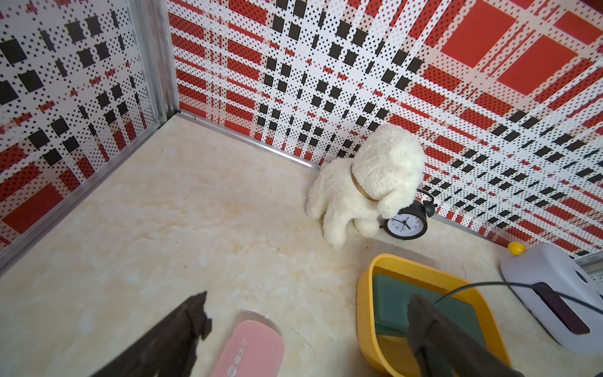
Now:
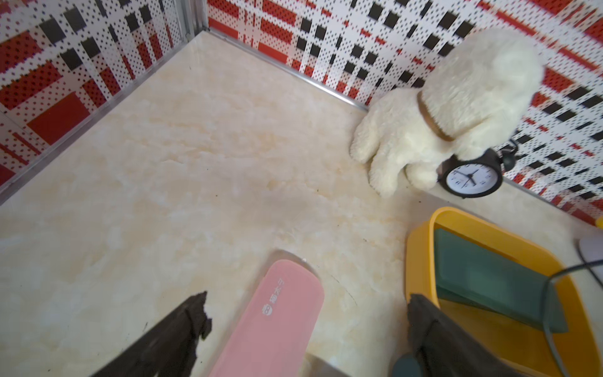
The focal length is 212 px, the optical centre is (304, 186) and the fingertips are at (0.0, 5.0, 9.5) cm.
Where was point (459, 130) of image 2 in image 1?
[378, 196]
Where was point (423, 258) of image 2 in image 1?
[366, 301]
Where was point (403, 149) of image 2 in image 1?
[343, 210]
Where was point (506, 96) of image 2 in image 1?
[401, 176]
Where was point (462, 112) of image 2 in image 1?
[377, 185]
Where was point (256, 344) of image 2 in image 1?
out of view
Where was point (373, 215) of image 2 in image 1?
[328, 266]
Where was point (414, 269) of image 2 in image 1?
[361, 312]
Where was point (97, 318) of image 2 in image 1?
out of view
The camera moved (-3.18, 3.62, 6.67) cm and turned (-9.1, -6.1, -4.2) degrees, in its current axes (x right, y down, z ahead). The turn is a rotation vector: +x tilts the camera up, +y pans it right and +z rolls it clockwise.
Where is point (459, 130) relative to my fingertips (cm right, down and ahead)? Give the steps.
In image 1: (378, 196)
Lens distortion: small
Corrected for the turn = (378, 196) rotated by (9.1, 6.1, 4.2) degrees = (405, 168)
Disparity in x = 405 − 459 = -54 px
Pixels from centre = 405 − 304 = 101 px
Depth = (focal length × move right − pixels from centre × move ahead) ÷ disparity = (212 × (-3.18) − 101 × 6.67) ÷ (-54) = (-674.16 − 673.67) ÷ (-54) = -1347.83 ÷ (-54) = 25.0 cm
Right of the camera ≈ 18.2 cm
Down from the camera ≈ -6.2 cm
Offset = (right, down, depth) − fingertips = (18.2, -6.2, 25.0) − (0.0, 5.0, 9.5) = (18.2, -11.2, 15.5) cm
Between the fingers? no
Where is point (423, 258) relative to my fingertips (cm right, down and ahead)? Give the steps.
In image 1: (366, 301)
Lens distortion: small
Corrected for the turn = (366, 301) rotated by (9.1, 6.1, 4.2) degrees = (379, 268)
Disparity in x = 379 − 423 = -44 px
Pixels from centre = 379 − 304 = 75 px
Depth = (focal length × move right − pixels from centre × move ahead) ÷ disparity = (212 × (-3.18) − 75 × 6.67) ÷ (-44) = (-674.16 − 500.25) ÷ (-44) = -1174.41 ÷ (-44) = 26.7 cm
Right of the camera ≈ 15.0 cm
Down from the camera ≈ 8.5 cm
Offset = (right, down, depth) − fingertips = (15.0, 8.5, 26.7) − (0.0, 5.0, 9.5) = (15.0, 3.5, 17.2) cm
Between the fingers? no
